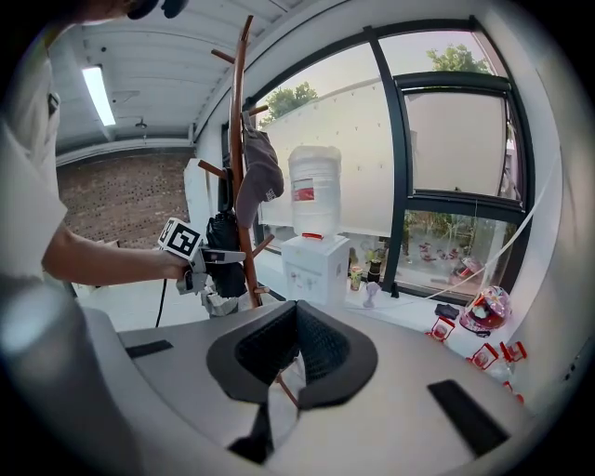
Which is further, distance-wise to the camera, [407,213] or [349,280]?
[349,280]

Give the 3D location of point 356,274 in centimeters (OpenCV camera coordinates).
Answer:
(42.5, 29.3, 97.2)

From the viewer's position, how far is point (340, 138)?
99.4 centimetres

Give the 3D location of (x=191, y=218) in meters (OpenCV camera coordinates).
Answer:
(-2.392, -0.357, 2.676)

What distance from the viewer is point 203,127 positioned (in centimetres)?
203.4

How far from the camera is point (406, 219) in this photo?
0.873 m

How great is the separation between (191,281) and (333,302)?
713 mm

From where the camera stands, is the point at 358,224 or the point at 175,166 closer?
the point at 358,224

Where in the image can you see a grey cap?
(260,172)

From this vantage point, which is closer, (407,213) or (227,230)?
(227,230)

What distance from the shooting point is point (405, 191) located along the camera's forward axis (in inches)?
28.94

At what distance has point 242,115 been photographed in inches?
11.25

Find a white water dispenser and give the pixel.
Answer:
[314, 251]

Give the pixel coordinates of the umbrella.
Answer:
[222, 244]

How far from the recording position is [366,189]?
0.983m

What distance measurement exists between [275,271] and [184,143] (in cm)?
330.5

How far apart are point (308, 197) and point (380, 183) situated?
2.105 feet

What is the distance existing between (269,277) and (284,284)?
0.808 ft

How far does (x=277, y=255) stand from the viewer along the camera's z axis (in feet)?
5.850

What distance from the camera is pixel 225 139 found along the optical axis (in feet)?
7.003
